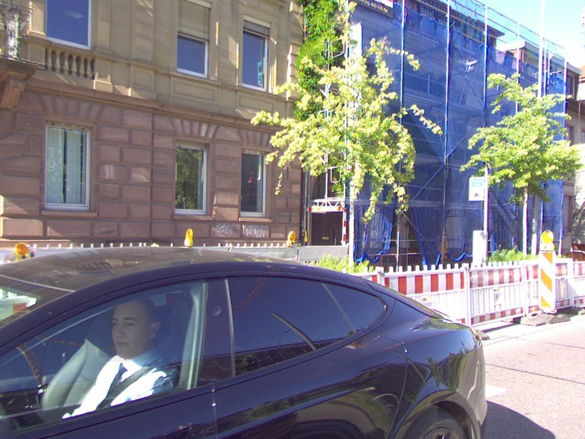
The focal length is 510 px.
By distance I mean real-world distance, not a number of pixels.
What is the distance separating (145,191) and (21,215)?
114 inches

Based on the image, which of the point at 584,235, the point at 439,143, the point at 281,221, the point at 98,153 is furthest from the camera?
the point at 584,235

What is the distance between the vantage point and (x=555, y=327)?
9.04 metres

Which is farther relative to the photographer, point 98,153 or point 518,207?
point 518,207

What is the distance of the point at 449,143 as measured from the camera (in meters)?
18.6

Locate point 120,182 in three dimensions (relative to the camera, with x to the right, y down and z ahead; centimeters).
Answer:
(-413, -85, 1193)

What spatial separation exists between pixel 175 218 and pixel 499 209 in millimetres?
14735

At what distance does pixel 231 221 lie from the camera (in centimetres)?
1417

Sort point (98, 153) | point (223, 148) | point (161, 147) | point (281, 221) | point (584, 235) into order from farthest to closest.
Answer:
point (584, 235)
point (281, 221)
point (223, 148)
point (161, 147)
point (98, 153)

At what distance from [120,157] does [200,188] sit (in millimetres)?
2762

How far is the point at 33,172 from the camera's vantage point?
34.7 ft

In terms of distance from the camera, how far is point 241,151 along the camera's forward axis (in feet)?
47.3

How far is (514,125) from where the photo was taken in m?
18.1

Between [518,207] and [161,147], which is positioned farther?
[518,207]

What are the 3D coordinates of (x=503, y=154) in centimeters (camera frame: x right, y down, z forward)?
(707, -209, 1792)

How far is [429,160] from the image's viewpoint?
18.2 meters

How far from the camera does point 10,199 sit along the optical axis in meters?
10.3

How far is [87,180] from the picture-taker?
11.6 m

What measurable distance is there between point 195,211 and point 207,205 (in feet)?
1.23

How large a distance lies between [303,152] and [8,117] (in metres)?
6.56

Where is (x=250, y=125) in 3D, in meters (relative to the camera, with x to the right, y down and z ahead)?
(-1.23, -2.59, 14.58)

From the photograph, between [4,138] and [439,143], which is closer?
[4,138]

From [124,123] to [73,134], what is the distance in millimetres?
1199
